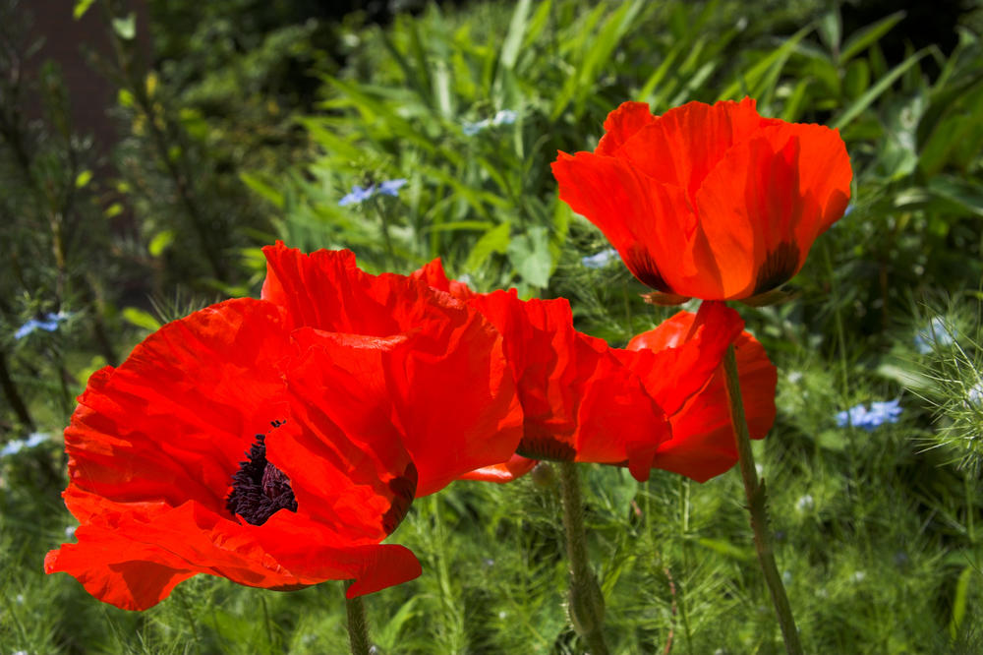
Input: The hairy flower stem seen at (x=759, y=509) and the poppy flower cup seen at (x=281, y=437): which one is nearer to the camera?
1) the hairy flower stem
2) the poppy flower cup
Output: 2
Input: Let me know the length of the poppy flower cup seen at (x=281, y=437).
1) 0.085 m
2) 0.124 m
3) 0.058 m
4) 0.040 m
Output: 2
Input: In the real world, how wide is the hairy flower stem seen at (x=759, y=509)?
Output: 0.004 m
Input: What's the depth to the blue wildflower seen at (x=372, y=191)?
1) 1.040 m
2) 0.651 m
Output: 2
